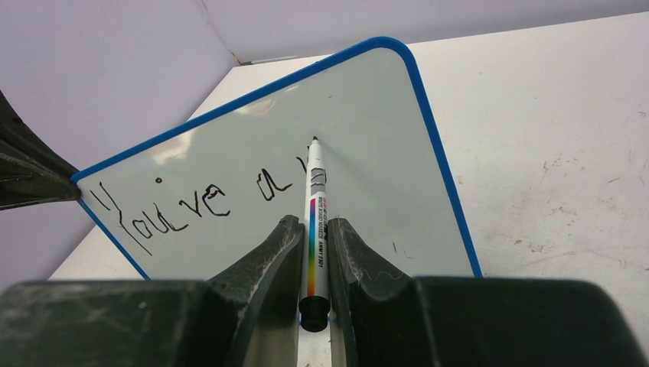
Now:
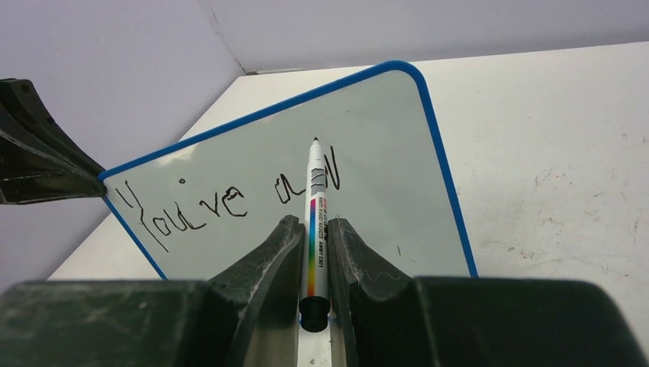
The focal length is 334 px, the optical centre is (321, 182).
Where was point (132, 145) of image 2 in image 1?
[126, 142]
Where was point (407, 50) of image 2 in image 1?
[405, 32]
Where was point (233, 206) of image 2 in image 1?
[215, 205]
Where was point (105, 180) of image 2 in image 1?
[79, 182]
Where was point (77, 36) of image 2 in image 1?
[61, 30]
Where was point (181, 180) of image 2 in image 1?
[158, 179]
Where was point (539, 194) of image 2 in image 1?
[548, 181]
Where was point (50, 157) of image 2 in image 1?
[16, 159]
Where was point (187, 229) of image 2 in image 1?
[169, 231]
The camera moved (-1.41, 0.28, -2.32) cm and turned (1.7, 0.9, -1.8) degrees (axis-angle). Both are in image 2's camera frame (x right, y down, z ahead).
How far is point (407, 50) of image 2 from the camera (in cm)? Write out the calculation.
In image 1: (405, 32)
Lens distortion: small
With the camera's turn undone = (405, 32) rotated by (-1.7, -0.9, 1.8) degrees = (403, 47)
Shift in x = 403 - 407 = -4 px, too small to triangulate
Depth by eye: about 63.8 cm
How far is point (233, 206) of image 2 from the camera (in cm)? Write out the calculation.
In image 1: (215, 205)
Lens distortion: small
With the camera's turn undone = (215, 205) rotated by (-1.7, -0.9, 1.8) degrees = (208, 212)
Shift in x = 208 - 233 = -25 px
Pixels from centre = 208 - 321 = -113 px
Depth = (focal length * move right - pixels from centre * move ahead) / shift = (334 * (-1.41) - (-113) * (-2.32)) / (-25) = (-470.94 - 262.16) / (-25) = -733.1 / (-25) = 29.3 cm
